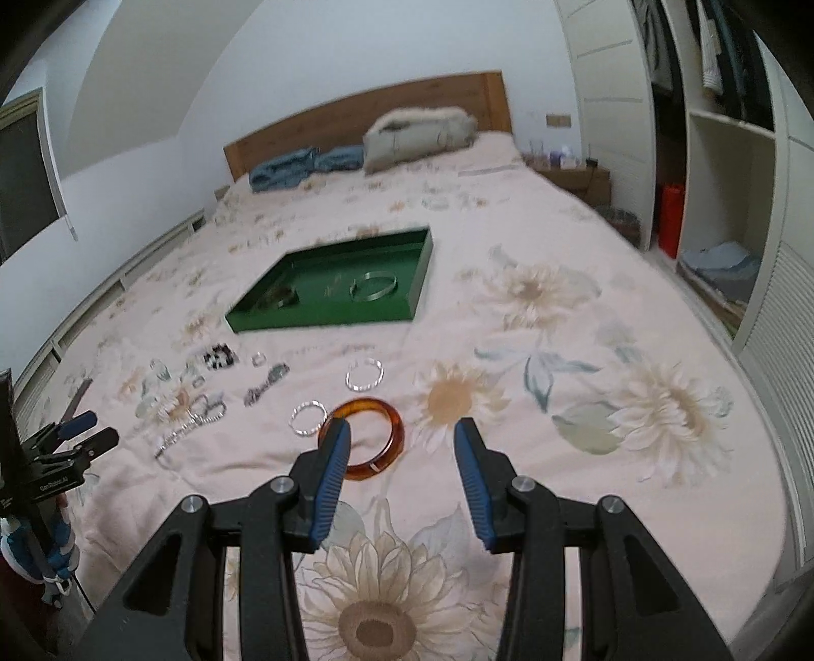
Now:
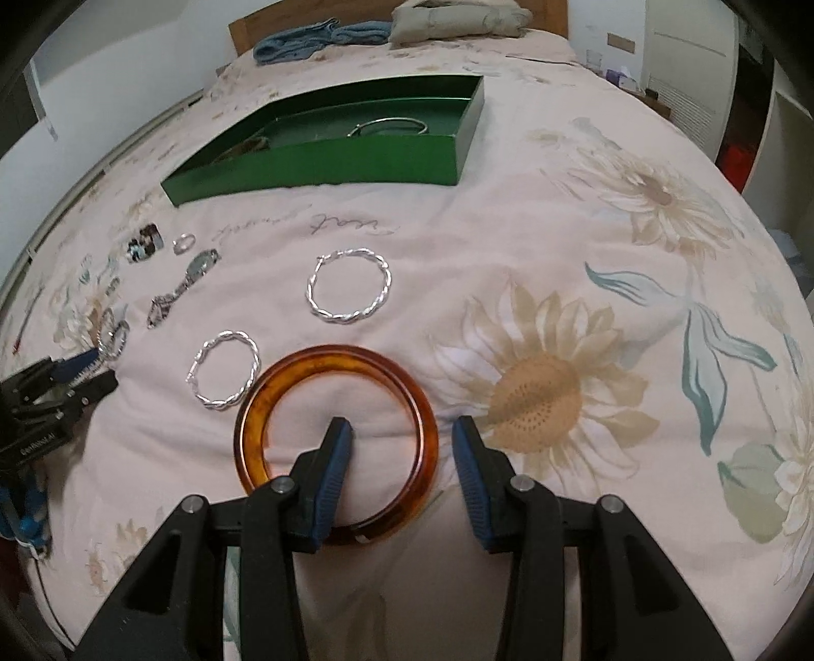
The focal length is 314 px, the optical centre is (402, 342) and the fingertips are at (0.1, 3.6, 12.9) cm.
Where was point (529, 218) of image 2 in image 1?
[448, 333]
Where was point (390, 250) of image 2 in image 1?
[382, 359]
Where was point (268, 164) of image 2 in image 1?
[305, 312]
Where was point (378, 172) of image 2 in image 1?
[371, 317]
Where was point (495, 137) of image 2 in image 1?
[437, 279]
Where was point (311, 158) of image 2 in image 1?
[333, 311]
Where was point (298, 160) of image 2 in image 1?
[324, 311]
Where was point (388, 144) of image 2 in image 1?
[375, 303]
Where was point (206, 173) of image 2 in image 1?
[259, 314]
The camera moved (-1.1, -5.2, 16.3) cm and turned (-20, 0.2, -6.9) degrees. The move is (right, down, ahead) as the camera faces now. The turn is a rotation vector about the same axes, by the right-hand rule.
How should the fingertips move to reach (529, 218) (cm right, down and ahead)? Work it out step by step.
In image 1: (448, 333)
Lens distortion: too large to triangulate
Depth ≈ 14.2 cm
Right of the camera ≈ 6.5 cm
Down from the camera ≈ -6.4 cm
From the fingertips = (right, down, depth) - fingertips = (6.5, -6.4, 14.2) - (0.1, 3.6, 12.9) = (6.4, -10.0, 1.3) cm
Is that point where the fingertips would close? no
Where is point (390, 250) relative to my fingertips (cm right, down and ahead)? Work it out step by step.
In image 1: (382, 359)
Lens distortion: small
Without the rotation = (382, 359) rotated by (20, -0.2, 6.9) degrees = (385, 244)
Parallax in y = 244 - 250 = -6 px, too small to triangulate
Depth ≈ 14.3 cm
Right of the camera = (x - centre x) * depth / focal length = (390 - 402) * 14.3 / 314 = -0.5 cm
Down from the camera = (y - centre y) * depth / focal length = (250 - 342) * 14.3 / 314 = -4.2 cm
From the fingertips = (right, down, depth) - fingertips = (-0.5, -4.2, 14.3) - (0.1, 3.6, 12.9) = (-0.6, -7.8, 1.4) cm
Is that point where the fingertips would close? no
